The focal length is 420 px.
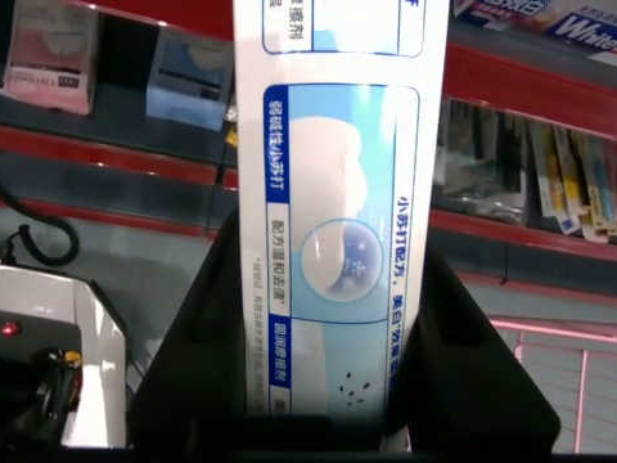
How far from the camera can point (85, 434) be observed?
31.90 inches

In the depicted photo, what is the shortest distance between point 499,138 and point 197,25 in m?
0.602

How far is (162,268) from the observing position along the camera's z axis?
1085 millimetres

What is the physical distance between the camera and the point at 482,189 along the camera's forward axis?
0.722 metres

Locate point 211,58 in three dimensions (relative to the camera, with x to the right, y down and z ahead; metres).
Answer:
(-0.150, -0.262, 0.635)

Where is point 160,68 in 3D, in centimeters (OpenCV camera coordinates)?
(-22.1, -23.9, 60.9)

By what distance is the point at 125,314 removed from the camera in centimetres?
106.1

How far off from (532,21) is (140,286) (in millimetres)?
1013

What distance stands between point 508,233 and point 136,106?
67.0cm

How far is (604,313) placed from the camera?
1338mm

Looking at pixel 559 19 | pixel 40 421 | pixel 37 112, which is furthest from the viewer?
pixel 40 421

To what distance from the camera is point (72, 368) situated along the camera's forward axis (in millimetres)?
837

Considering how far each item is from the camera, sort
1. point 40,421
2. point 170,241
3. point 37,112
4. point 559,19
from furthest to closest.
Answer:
point 170,241
point 40,421
point 37,112
point 559,19

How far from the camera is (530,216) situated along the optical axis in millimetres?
783

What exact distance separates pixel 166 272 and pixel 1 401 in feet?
1.439

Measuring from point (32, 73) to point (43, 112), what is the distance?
57 mm

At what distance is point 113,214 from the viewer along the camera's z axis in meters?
0.974

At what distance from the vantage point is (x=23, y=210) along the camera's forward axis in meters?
0.907

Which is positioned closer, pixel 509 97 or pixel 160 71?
pixel 509 97

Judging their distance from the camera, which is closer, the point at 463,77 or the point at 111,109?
the point at 463,77

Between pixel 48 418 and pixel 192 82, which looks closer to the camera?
pixel 192 82

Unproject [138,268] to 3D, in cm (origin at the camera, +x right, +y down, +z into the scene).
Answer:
(-44.7, 9.7, 107.1)

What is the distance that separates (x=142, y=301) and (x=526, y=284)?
1068 mm
